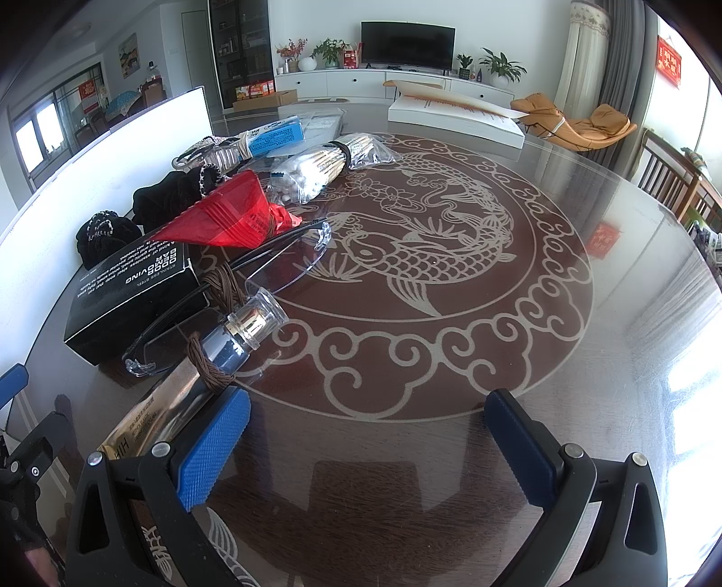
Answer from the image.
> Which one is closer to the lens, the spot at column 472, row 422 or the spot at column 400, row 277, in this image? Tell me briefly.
The spot at column 472, row 422, by the look of it.
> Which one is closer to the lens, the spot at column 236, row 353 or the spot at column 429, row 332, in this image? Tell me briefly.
The spot at column 236, row 353, by the look of it.
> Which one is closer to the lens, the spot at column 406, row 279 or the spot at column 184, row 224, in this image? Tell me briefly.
The spot at column 184, row 224, by the look of it.
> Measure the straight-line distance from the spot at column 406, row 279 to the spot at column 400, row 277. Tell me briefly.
About 0.4 centimetres.
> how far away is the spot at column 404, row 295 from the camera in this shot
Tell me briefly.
14.9 centimetres or so.
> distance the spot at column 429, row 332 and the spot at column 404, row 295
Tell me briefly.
It comes to 2.5 centimetres.
